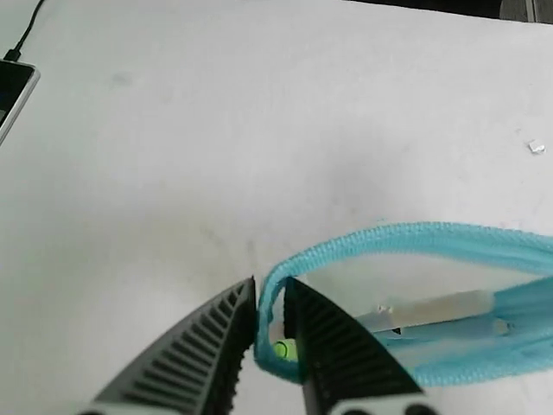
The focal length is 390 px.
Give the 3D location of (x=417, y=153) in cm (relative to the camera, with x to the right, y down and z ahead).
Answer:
(12.0, -3.9, 31.4)

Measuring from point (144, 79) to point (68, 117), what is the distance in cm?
6.7

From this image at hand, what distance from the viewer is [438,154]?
31.4cm

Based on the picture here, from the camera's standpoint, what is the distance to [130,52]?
32.5cm

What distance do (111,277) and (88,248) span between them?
2.9 cm

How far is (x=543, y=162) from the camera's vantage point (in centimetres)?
31.4

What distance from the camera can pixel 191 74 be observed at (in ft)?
1.059

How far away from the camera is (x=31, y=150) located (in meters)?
0.311

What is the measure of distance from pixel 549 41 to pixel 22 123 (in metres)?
0.440

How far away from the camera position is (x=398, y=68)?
1.068ft

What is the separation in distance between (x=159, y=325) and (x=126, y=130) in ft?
0.504

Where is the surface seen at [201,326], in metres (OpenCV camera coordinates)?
(-0.017, 0.032, 0.101)

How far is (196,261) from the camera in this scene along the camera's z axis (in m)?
0.297

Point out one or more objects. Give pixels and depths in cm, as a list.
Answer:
- phone (13, 86): 31.7 cm
- small white scrap (536, 147): 31.6 cm

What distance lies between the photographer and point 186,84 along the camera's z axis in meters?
0.321
